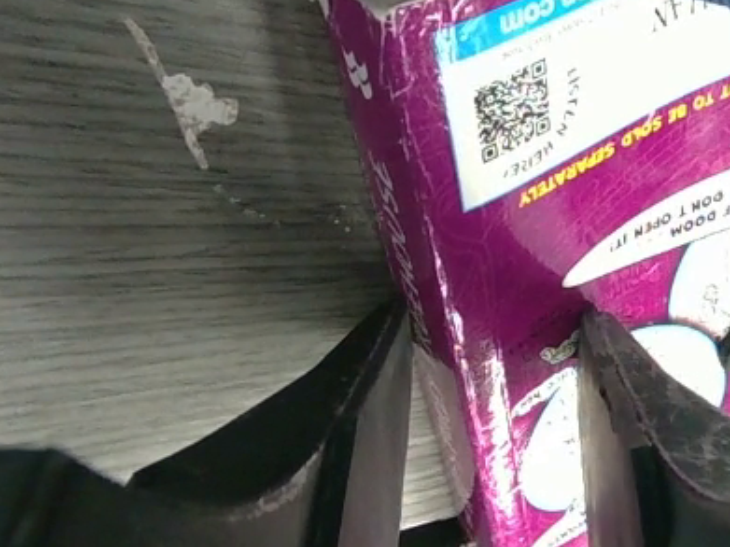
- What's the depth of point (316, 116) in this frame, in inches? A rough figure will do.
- 5 inches
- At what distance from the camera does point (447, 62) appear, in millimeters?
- 98 millimeters
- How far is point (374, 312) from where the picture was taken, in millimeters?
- 140 millimeters
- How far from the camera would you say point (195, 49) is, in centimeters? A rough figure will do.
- 11 centimeters
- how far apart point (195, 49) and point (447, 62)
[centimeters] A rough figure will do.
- 3 centimeters
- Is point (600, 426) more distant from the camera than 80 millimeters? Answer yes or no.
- yes
